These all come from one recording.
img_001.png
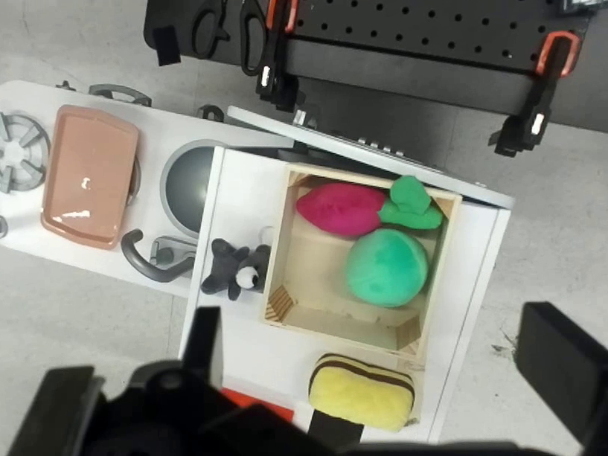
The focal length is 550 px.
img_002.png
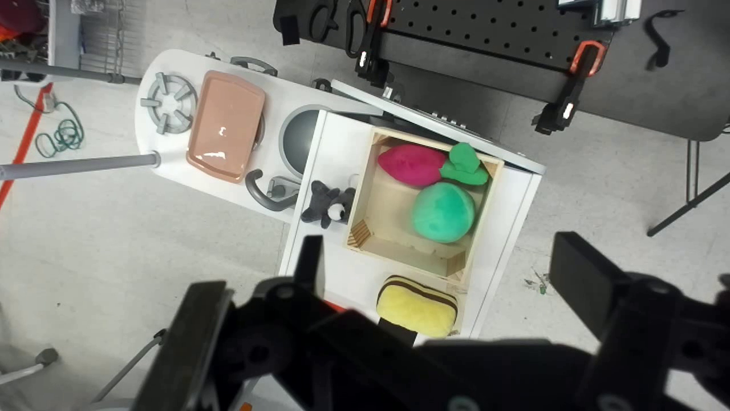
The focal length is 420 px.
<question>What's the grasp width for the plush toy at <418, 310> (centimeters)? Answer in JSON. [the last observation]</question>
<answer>{"answer_cm": 5.2}</answer>
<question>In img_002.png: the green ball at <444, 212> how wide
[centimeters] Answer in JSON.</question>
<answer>{"answer_cm": 6.2}</answer>
